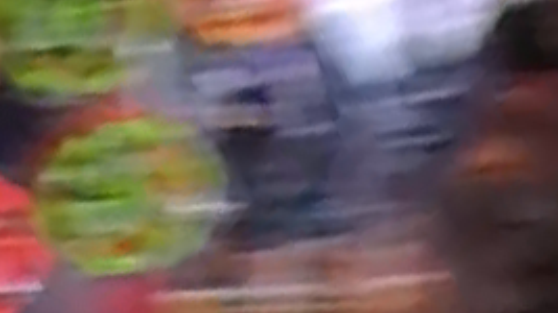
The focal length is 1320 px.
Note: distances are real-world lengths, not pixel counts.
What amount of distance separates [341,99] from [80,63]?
0.107 m

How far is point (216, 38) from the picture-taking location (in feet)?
1.180

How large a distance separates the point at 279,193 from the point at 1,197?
0.373ft

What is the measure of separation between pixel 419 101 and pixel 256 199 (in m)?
0.069

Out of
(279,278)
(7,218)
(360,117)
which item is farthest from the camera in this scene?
(279,278)

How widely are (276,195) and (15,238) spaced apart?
0.107 m

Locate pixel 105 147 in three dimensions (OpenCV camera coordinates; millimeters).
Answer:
(-45, -2, 345)

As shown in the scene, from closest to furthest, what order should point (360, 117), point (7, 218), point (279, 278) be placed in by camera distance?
point (7, 218) → point (360, 117) → point (279, 278)

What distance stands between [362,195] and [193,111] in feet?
0.272

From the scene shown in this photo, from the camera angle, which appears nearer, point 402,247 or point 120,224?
point 120,224

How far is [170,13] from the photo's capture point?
349 millimetres

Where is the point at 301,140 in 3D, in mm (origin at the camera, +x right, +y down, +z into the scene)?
(7, -5, 418)

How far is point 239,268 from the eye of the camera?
18.53 inches

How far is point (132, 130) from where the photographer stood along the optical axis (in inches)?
13.48

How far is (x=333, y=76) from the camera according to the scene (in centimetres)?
41.9

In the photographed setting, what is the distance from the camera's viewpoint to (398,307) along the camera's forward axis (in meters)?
0.504

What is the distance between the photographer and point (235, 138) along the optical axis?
1.313ft

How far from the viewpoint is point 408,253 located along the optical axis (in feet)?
1.635

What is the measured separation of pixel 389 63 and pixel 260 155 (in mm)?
56

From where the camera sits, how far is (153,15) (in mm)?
346

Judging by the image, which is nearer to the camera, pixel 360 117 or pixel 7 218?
pixel 7 218

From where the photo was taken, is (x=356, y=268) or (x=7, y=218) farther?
(x=356, y=268)

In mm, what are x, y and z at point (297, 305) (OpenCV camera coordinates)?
(7, 55, 486)
